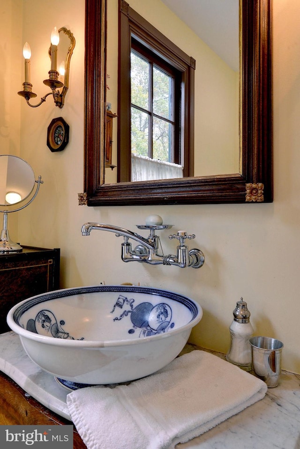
<question>Judging by the image, how wide do you think the silver metal cup is?</question>
<answer>6.1cm</answer>
<question>Judging by the image, how wide do you think the faucet spout is?</question>
<answer>2.2cm</answer>
<question>the depth at the silver soap dispenser?</question>
<answer>85.8cm</answer>
